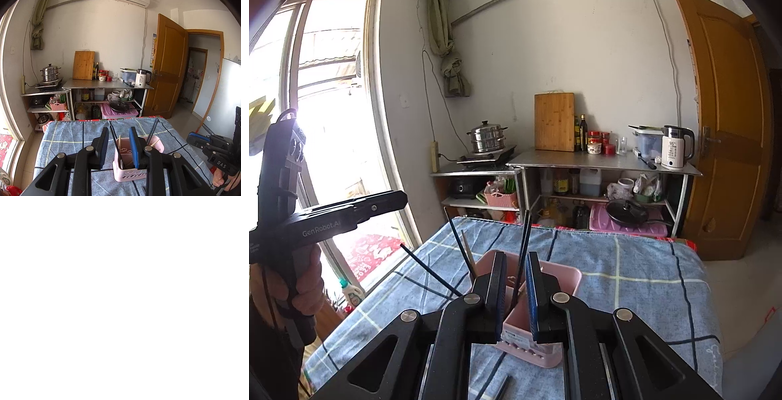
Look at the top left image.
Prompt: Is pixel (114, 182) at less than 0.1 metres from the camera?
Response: nope

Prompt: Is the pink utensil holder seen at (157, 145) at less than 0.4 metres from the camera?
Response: yep

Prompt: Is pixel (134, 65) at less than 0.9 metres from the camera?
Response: nope

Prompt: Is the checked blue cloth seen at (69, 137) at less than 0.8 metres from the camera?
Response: yep

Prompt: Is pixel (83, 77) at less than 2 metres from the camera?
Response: yep

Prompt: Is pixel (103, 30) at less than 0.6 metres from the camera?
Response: nope

